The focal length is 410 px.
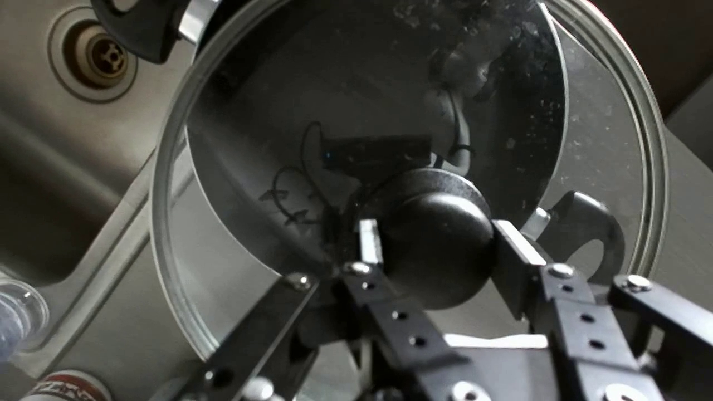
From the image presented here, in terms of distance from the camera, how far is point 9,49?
53.6cm

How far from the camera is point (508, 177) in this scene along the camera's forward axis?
0.706 ft

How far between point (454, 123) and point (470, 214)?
2.52 inches

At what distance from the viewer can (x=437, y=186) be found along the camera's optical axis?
0.169 m

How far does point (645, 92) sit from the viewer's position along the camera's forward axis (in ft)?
0.663

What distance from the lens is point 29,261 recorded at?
1.477ft

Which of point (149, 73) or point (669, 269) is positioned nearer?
point (669, 269)

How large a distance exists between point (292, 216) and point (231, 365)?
127mm

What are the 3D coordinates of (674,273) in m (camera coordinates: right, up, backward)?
(0.315, -0.072, -0.409)

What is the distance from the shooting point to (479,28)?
19.5 cm

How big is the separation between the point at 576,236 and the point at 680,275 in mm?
278

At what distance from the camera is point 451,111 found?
203mm

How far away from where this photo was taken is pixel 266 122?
199mm

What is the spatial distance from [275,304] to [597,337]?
0.252 ft

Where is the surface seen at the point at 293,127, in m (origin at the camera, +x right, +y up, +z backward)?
(-0.032, 0.036, -0.200)

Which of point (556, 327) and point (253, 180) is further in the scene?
point (253, 180)

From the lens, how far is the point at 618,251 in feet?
0.738

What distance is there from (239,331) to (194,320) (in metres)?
0.136

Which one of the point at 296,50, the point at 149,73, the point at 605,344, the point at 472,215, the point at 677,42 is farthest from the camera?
the point at 677,42

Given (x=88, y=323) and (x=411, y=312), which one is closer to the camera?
(x=411, y=312)

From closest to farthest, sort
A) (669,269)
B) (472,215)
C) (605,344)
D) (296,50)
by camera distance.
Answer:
1. (605,344)
2. (472,215)
3. (296,50)
4. (669,269)

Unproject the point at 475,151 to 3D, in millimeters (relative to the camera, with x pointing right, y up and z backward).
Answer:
(60, 26, -209)

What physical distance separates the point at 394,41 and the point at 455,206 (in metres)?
0.087
